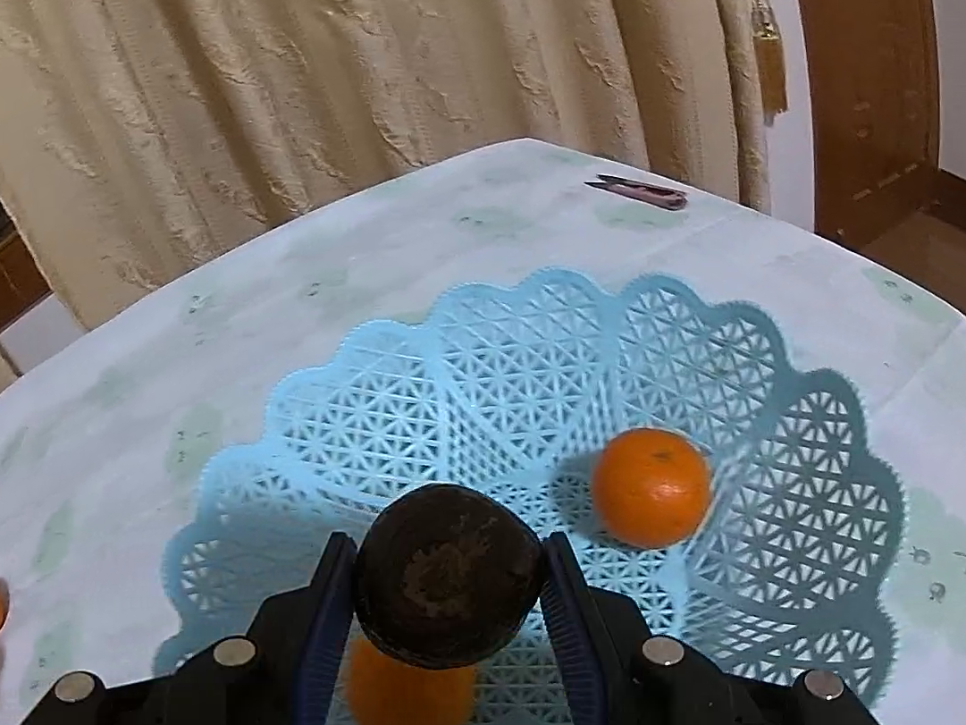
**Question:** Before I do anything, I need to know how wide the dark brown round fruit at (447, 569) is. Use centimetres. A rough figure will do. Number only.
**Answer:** 4

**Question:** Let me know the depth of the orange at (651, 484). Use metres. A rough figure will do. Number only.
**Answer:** 0.15

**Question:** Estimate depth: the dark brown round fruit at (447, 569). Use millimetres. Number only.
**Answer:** 107

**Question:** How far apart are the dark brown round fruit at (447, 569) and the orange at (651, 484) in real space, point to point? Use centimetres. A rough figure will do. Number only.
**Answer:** 8

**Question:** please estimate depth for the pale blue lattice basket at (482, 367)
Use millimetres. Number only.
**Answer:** 224

